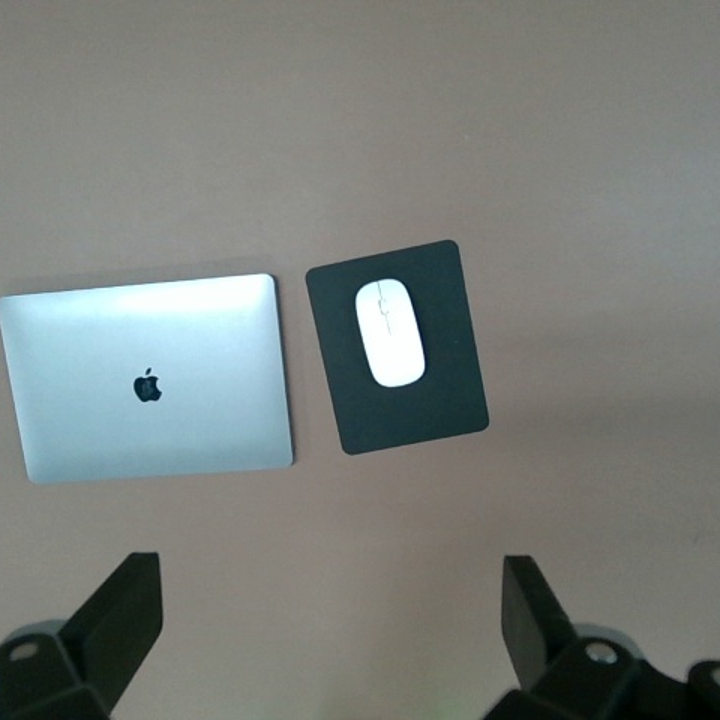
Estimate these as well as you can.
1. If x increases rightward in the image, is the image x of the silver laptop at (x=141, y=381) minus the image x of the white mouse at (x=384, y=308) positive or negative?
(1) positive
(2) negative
2
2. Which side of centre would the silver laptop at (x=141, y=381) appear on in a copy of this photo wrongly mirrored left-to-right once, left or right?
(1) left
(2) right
2
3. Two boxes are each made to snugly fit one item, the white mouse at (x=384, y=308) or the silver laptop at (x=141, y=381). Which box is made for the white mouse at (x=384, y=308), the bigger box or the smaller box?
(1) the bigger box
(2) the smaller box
2
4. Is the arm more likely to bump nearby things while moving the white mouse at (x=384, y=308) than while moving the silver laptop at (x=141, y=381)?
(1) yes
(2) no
2
